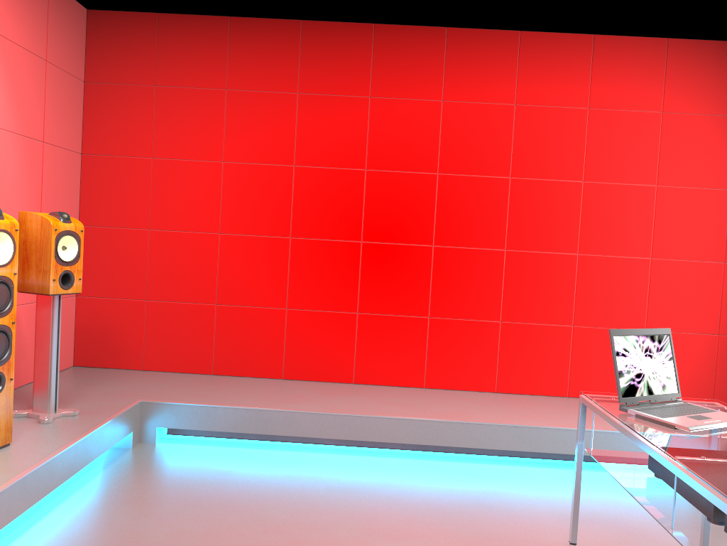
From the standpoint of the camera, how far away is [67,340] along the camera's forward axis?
14.3 feet

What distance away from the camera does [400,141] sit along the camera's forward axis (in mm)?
4355

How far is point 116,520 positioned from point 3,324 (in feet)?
3.17

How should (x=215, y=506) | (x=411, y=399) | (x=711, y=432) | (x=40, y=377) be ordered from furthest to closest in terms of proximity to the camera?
(x=411, y=399) > (x=40, y=377) > (x=215, y=506) > (x=711, y=432)

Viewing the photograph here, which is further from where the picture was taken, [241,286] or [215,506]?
[241,286]

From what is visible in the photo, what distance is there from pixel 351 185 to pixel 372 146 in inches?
12.0

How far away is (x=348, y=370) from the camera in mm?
4430

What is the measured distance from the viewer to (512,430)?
11.8 feet

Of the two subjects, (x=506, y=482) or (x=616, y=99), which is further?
(x=616, y=99)

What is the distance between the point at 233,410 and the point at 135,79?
2.41 m

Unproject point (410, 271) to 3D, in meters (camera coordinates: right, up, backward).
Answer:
(0.33, 0.01, -4.39)

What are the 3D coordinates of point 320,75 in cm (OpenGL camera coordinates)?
(-30, 136, -435)

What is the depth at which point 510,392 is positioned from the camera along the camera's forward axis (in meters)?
4.41

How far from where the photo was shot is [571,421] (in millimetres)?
3749

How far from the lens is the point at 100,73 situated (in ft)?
14.4

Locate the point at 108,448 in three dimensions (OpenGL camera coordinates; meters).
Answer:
(-1.32, -0.91, -3.25)

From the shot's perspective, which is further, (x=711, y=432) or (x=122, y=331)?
(x=122, y=331)

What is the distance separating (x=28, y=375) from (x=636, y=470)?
3.47 metres

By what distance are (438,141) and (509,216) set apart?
0.72 m

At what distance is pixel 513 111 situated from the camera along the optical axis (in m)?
4.33

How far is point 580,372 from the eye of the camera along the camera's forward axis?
439 cm

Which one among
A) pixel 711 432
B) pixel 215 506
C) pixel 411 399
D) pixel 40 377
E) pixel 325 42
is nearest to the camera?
pixel 711 432

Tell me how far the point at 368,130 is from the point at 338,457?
2183 mm
